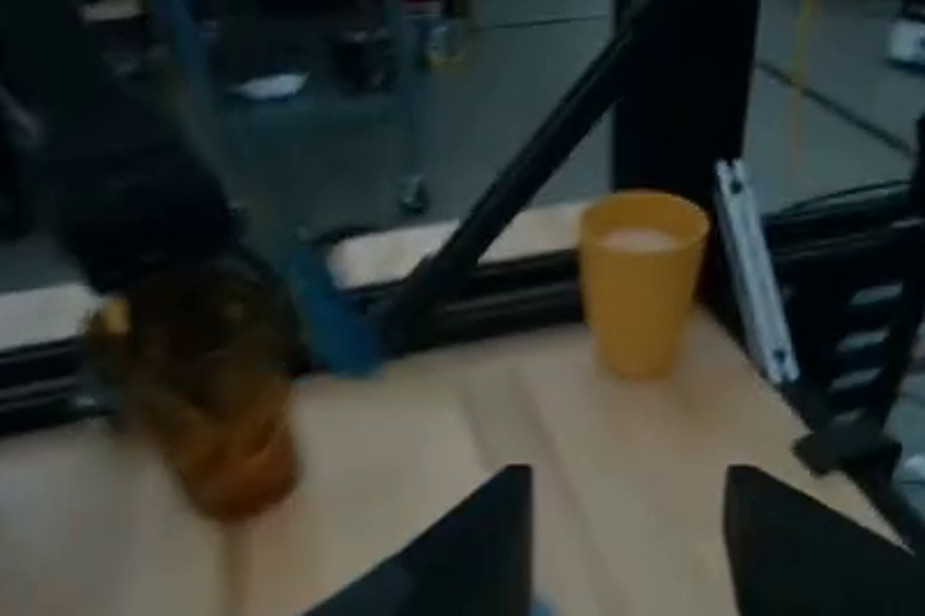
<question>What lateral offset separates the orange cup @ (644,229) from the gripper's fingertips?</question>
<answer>right: 34 millimetres</answer>
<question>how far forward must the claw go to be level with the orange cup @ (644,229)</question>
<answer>390 millimetres</answer>
